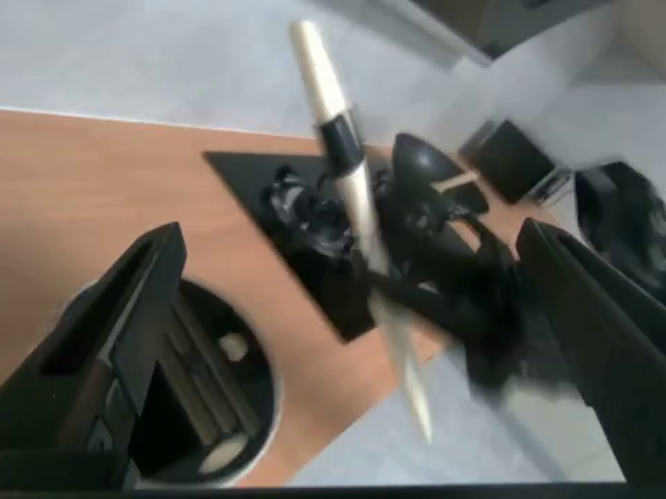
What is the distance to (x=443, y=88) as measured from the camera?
1300 millimetres

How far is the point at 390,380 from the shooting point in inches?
27.03

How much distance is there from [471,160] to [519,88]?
0.311 m

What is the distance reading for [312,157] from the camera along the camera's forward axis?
40.14 inches

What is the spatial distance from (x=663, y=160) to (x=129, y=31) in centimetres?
195.0

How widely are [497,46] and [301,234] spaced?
0.668 metres

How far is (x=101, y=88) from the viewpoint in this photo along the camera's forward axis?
65.3 centimetres

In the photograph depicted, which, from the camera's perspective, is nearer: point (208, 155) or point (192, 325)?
point (192, 325)

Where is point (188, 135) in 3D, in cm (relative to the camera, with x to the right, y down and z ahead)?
(-24.9, -19.6, 76.3)

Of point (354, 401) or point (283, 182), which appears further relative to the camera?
point (283, 182)

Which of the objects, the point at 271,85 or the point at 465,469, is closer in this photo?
the point at 271,85

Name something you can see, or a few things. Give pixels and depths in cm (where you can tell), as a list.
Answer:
- black cooktop (255, 183): 79.7 cm
- tilted white spatula (360, 208)
- utensil holder (204, 404): 23.9 cm

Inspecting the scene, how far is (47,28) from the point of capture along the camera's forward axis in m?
0.539

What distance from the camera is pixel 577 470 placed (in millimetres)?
1993

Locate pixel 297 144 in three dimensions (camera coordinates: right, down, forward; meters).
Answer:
(-0.080, -0.237, 1.016)

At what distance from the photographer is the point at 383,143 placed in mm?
1369

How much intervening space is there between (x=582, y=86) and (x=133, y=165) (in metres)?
1.904

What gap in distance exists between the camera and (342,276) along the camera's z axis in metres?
0.782
